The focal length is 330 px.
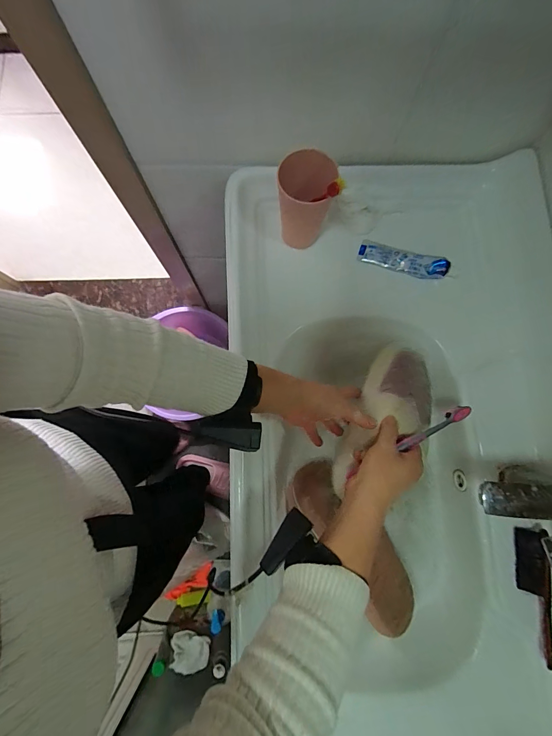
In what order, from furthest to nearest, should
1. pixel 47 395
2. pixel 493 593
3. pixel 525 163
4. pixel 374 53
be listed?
pixel 525 163, pixel 493 593, pixel 374 53, pixel 47 395

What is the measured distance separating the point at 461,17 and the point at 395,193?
206mm

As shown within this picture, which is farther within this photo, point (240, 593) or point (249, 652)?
point (240, 593)

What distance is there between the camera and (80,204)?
1402 mm

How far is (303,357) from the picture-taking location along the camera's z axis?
572mm

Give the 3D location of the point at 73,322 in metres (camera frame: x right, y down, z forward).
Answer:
(-0.157, -0.035, 0.251)

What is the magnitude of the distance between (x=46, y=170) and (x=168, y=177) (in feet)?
4.289

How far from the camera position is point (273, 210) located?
553 mm

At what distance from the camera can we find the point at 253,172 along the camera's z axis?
1.703 ft

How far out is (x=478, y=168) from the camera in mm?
520

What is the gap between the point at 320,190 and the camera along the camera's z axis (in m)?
0.430

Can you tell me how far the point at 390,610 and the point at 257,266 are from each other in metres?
0.567

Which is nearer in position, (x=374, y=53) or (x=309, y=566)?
(x=309, y=566)

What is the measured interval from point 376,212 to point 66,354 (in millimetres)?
513

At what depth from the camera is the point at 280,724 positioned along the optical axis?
233mm

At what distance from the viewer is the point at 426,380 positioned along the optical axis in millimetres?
497

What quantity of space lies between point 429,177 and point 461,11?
0.646 feet

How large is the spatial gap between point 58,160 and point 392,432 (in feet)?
5.769

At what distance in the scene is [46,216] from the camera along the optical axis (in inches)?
57.04

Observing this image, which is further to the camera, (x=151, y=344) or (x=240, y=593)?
(x=240, y=593)

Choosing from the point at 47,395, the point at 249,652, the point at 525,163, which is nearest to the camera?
the point at 47,395

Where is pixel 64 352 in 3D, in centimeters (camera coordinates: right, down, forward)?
(-15.4, -1.1, 23.7)

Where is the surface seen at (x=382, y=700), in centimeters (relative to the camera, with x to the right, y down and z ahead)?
(14.8, 46.2, 45.2)
